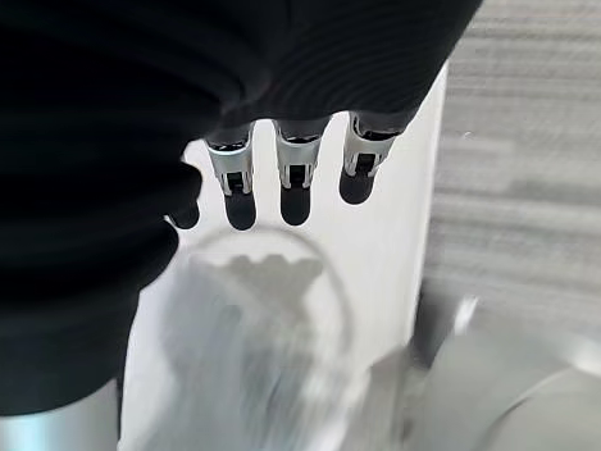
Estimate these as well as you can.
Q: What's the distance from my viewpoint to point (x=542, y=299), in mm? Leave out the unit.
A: 698
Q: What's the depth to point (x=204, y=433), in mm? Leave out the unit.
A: 246
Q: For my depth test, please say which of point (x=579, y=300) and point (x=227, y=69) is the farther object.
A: point (x=579, y=300)
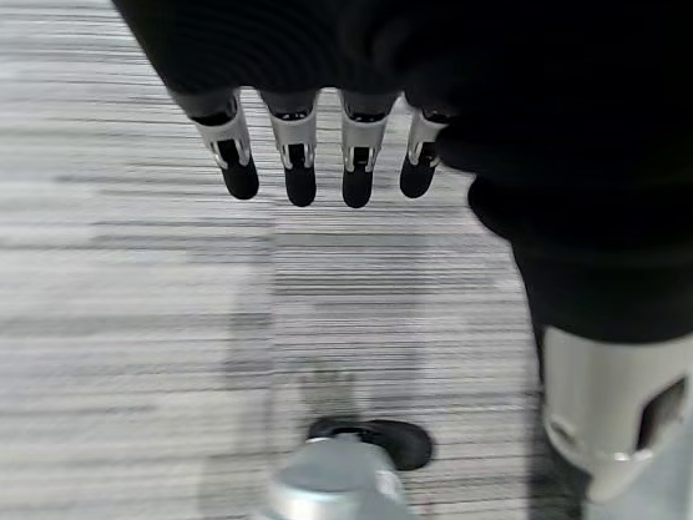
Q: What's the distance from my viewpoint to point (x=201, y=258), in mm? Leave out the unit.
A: 641
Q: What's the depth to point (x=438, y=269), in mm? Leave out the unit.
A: 671
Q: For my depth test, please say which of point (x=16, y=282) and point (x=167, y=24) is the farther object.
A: point (x=16, y=282)
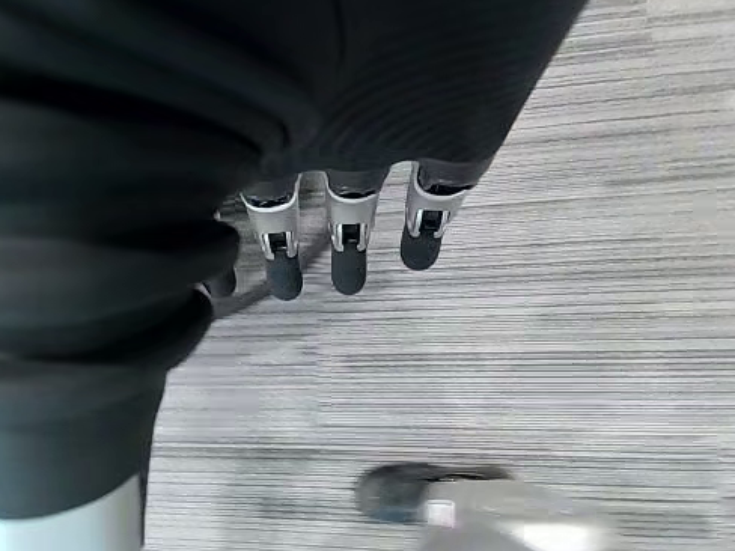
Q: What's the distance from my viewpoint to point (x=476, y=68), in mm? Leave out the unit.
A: 78
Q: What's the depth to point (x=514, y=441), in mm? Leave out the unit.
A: 557
